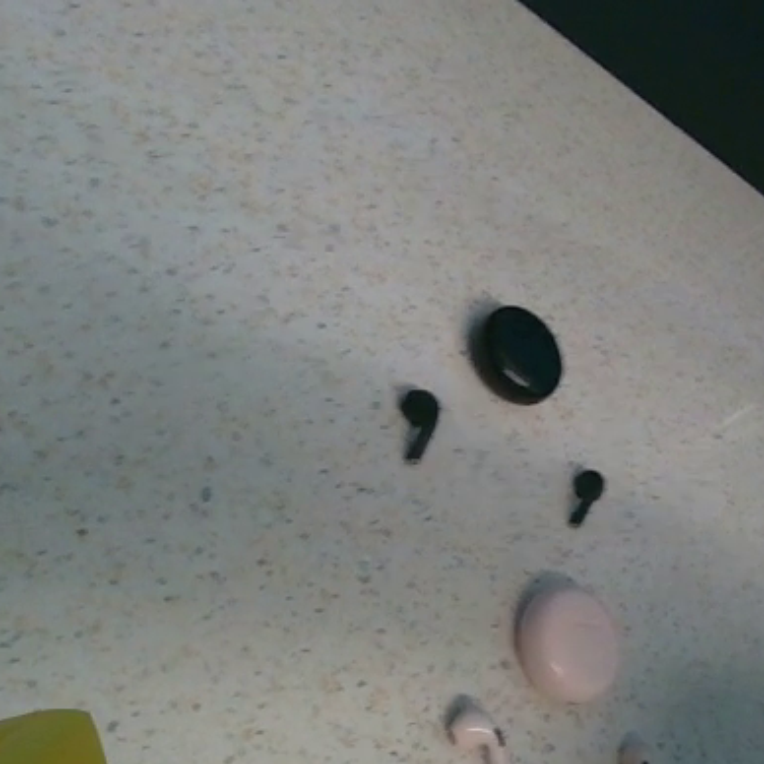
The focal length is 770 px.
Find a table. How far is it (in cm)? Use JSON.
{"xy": [134, 237], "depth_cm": 27.4}
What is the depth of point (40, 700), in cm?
20.7
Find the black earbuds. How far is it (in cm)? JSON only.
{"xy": [418, 418], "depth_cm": 32.0}
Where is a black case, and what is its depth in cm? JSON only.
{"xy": [520, 355], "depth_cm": 35.7}
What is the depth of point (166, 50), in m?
0.312
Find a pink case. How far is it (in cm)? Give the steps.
Pixel: (566, 638)
Opposite edges: (568, 587), (568, 701)
Size in pixels = 701 - 587 = 114 px
True size ≈ 4.6 cm
Depth = focal length × true size / size in pixels = 770 × 4.6 / 114 = 31.1 cm
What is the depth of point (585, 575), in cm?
36.2
